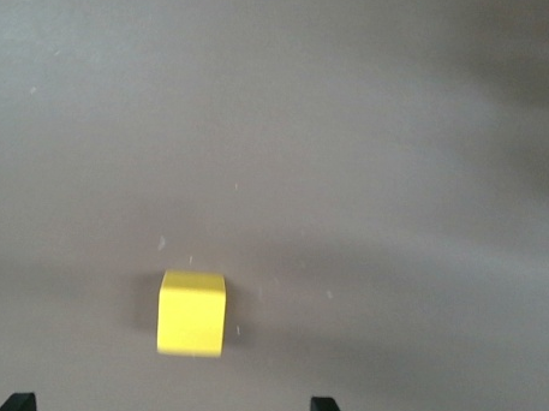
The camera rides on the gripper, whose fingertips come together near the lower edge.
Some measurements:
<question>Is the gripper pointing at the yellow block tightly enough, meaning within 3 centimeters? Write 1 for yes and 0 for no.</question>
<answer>1</answer>
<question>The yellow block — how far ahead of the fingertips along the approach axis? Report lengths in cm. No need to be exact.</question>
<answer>18 centimeters.</answer>
